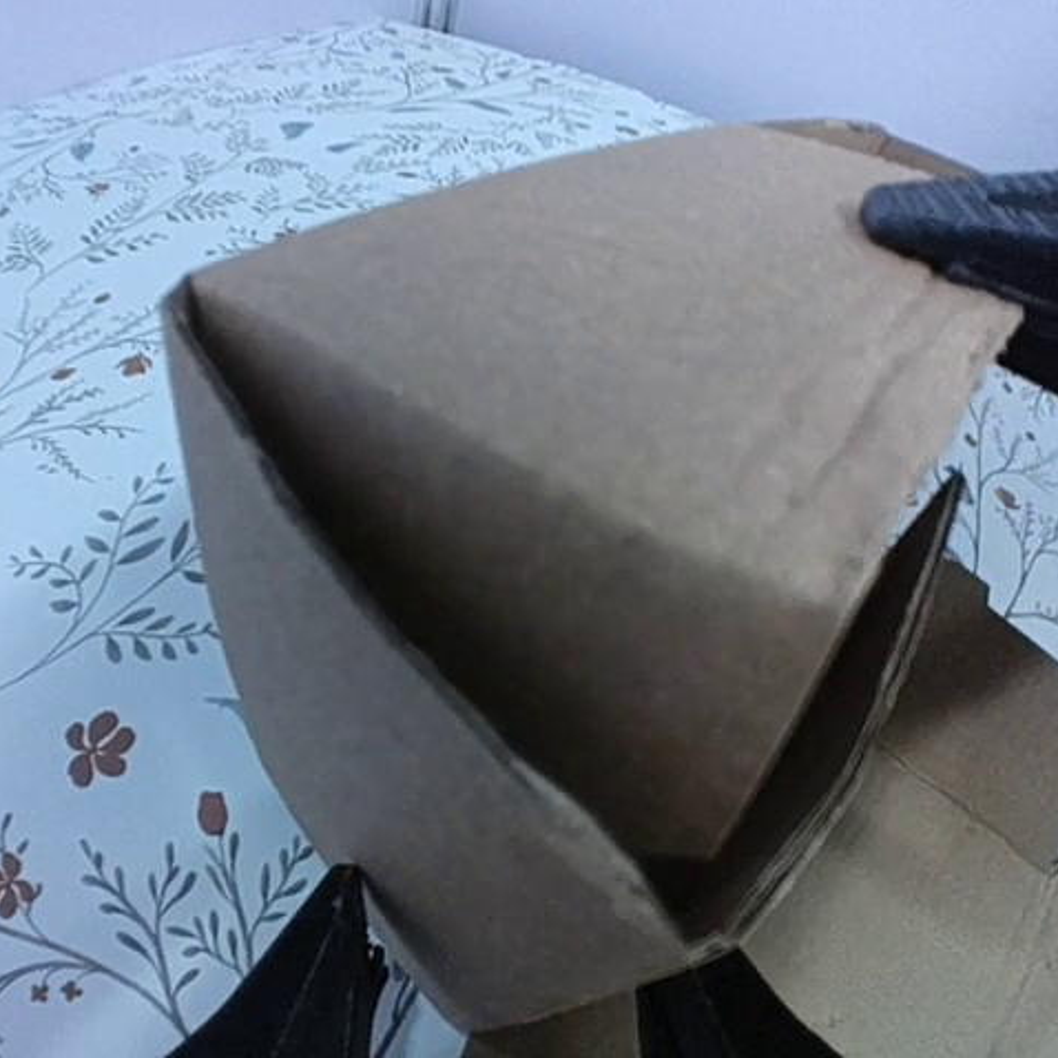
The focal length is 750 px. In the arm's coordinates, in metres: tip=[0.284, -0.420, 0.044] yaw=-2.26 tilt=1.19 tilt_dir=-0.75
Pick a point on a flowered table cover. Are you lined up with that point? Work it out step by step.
Flowered table cover: pixel (54, 857)
Spot straight below the gripper: (469, 957)
Gap right in the picture: about -0.083 m
Gap up in the picture: about 0.008 m
Picture right, in the arm's axes = (cos(yaw), sin(yaw)) = (cos(-2.26), sin(-2.26)) = (-0.636, -0.772)
Picture up, in the arm's axes = (-sin(yaw), cos(yaw)) = (0.772, -0.636)
Move = gap right * picture right + gap up * picture up = -0.083 * (-0.636, -0.772) + 0.008 * (0.772, -0.636) = (0.059, 0.059) m
New position = tip + move = (0.284, -0.420) + (0.059, 0.059) = (0.343, -0.361) m
Length of the move = sqrt(0.059^2 + 0.059^2) = 0.083 m
Lined up (within 0.02 m)? 0.083 >= 0.02, so no
